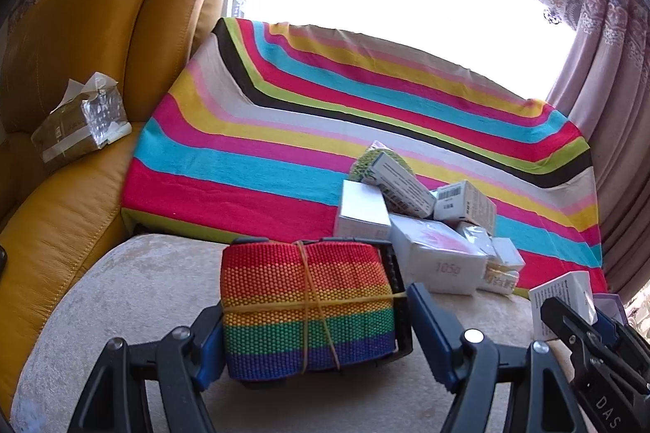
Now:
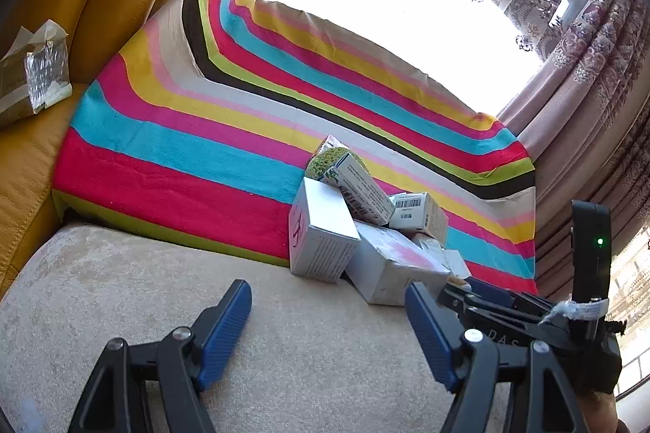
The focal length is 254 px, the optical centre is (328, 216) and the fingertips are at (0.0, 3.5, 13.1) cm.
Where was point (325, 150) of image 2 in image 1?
[366, 153]
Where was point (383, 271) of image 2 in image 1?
[410, 255]
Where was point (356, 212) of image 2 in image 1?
[398, 207]
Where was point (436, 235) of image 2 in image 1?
[481, 222]
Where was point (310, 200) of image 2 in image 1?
[345, 197]
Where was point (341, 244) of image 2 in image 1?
[373, 231]
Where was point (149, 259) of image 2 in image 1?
[202, 254]
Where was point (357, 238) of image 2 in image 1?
[388, 225]
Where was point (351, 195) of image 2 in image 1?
[390, 191]
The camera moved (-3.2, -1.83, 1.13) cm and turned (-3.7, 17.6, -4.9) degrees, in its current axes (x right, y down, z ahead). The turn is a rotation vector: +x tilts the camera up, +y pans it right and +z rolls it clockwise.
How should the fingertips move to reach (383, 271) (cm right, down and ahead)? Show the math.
Match in image 1: (410, 255)
Lens distortion: small
Without the rotation = (410, 255) rotated by (3.7, -17.6, 4.9) degrees = (326, 240)
Shift in x = 326 - 383 = -57 px
Pixels from centre = 326 - 328 = -2 px
Depth = (focal length * move right - pixels from centre * move ahead) / shift = (254 * (-3.2) - (-2) * 1.13) / (-57) = (-812.8 - (-2.26)) / (-57) = -810.54 / (-57) = 14.2 cm
Right of the camera ≈ 3.2 cm
Down from the camera ≈ 3.2 cm
From the fingertips = (right, down, depth) - fingertips = (3.2, 3.2, 14.2) - (0.0, 3.5, 13.1) = (3.2, -0.3, 1.1) cm
Between the fingers? maybe
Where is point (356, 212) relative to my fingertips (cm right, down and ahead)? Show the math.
Match in image 1: (398, 207)
Lens distortion: small
Without the rotation = (398, 207) rotated by (3.7, -17.6, 4.9) degrees = (320, 194)
Shift in x = 320 - 356 = -36 px
Pixels from centre = 320 - 328 = -8 px
Depth = (focal length * move right - pixels from centre * move ahead) / shift = (254 * (-3.2) - (-8) * 1.13) / (-36) = (-812.8 - (-9.04)) / (-36) = -803.76 / (-36) = 22.3 cm
Right of the camera = (x - centre x) * depth / focal length = (356 - 328) * 22.3 / 254 = 2.5 cm
Down from the camera = (y - centre y) * depth / focal length = (212 - 216) * 22.3 / 254 = -0.4 cm
From the fingertips = (right, down, depth) - fingertips = (2.5, -0.4, 22.3) - (0.0, 3.5, 13.1) = (2.5, -3.9, 9.2) cm
Between the fingers? no
